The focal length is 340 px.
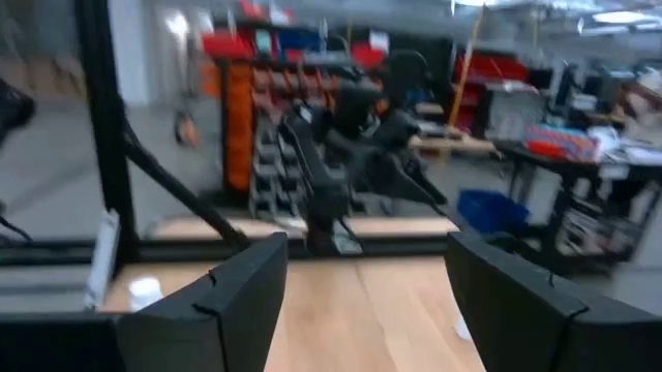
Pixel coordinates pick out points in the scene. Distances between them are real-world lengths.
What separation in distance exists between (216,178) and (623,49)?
197.78 inches

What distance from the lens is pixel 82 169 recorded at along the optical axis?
3.140 metres

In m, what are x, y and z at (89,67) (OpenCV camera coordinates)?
(-0.345, -0.170, 0.469)

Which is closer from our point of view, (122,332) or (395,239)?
(122,332)

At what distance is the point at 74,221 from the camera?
2.260 m

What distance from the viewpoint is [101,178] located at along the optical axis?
1.751ft

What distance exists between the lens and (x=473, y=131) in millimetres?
2579

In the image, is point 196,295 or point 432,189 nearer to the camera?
point 196,295

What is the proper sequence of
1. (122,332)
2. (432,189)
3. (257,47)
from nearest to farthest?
(122,332) → (432,189) → (257,47)

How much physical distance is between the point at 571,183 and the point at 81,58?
2161mm

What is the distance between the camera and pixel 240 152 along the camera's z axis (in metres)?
2.468

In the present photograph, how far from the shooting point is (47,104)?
455.0 cm

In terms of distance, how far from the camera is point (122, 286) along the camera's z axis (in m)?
0.541

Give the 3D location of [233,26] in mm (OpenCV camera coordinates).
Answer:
(-980, -1584, 3269)

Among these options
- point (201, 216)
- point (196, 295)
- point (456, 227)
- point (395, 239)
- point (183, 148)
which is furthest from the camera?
point (183, 148)

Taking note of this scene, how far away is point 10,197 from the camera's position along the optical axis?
2.511 metres

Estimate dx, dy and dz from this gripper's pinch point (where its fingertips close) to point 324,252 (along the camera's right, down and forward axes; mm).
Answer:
(-28, 112, 560)

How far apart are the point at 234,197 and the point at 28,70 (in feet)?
13.137

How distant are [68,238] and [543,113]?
9.246 ft

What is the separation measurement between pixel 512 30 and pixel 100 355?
227.15 inches

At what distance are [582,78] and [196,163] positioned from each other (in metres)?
4.579

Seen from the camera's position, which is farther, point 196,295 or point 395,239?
point 395,239

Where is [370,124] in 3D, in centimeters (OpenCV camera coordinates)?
(5.7, -9.5, 50.5)

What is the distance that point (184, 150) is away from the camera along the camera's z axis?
11.227 ft

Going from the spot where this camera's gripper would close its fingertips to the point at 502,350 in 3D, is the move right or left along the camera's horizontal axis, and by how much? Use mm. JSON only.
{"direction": "right", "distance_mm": 28}

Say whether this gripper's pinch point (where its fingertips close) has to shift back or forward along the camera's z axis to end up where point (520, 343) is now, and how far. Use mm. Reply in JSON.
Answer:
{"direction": "back", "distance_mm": 40}

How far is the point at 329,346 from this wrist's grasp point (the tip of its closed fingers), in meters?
0.412
